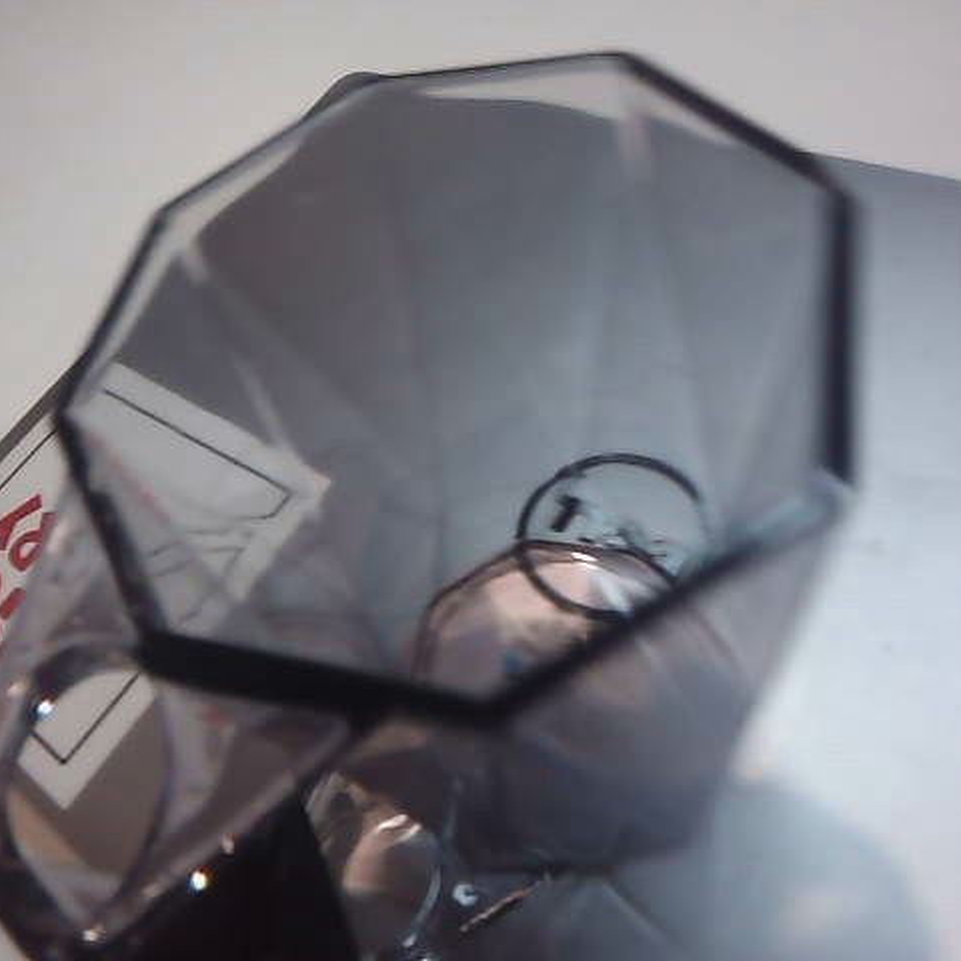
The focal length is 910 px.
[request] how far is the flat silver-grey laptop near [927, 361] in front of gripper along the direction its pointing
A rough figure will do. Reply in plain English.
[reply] The remaining forward travel before the fingers are even with the flat silver-grey laptop near [927, 361] is 11 centimeters.
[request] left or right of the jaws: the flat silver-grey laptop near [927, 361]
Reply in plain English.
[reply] The flat silver-grey laptop near [927, 361] is positioned to the gripper's right.
